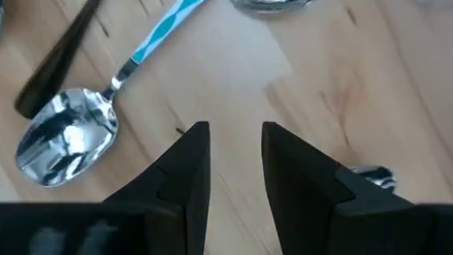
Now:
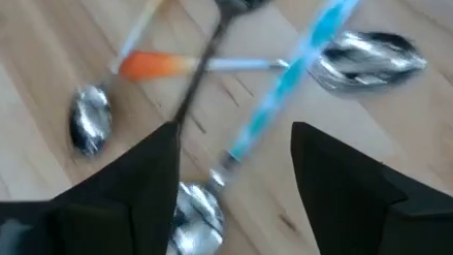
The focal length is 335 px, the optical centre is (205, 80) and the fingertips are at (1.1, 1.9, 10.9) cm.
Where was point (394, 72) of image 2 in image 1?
out of view
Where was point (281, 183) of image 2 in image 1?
[179, 93]
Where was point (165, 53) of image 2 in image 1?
out of view
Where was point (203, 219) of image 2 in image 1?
[95, 119]
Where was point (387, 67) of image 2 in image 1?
out of view
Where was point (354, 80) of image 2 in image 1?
out of view
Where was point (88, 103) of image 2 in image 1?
out of view
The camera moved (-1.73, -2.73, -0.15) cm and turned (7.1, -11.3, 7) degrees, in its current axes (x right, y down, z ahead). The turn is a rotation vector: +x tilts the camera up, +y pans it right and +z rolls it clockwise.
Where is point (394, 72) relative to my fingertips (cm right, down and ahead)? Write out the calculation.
In image 1: out of view, so can't triangulate
Depth by eye ≈ 16.0 cm
Right of the camera = (x - centre x) * depth / focal length = (394 - 205) * 16.0 / 335 = 9.0 cm
Down from the camera = (y - centre y) * depth / focal length = (72 - 80) * 16.0 / 335 = -0.4 cm
Offset = (right, down, depth) - fingertips = (9.0, -0.4, 16.0) - (1.1, 1.9, 10.9) = (7.9, -2.3, 5.1) cm
Would the fingertips close on that exact spot? no
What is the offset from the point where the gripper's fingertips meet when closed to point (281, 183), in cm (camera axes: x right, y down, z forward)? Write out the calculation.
In image 1: (179, 93)
Lens distortion: small
With the camera's turn undone = (179, 93) rotated by (-7.1, 11.3, -7) degrees = (250, 134)
Parallax in y = 134 - 183 = -49 px
Pixels from centre = 134 - 80 = 54 px
Depth = (focal length * move down - pixels from centre * move ahead) / parallax = (335 * (-2.73) - 54 * (-0.15)) / (-49) = (-914.55 - (-8.1)) / (-49) = -906.45 / (-49) = 18.5 cm
Right of the camera = (x - centre x) * depth / focal length = (281 - 205) * 18.5 / 335 = 4.2 cm
Down from the camera = (y - centre y) * depth / focal length = (183 - 80) * 18.5 / 335 = 5.7 cm
Offset = (right, down, depth) - fingertips = (4.2, 5.7, 18.5) - (1.1, 1.9, 10.9) = (3.1, 3.8, 7.6) cm
Would the fingertips close on that exact spot? no
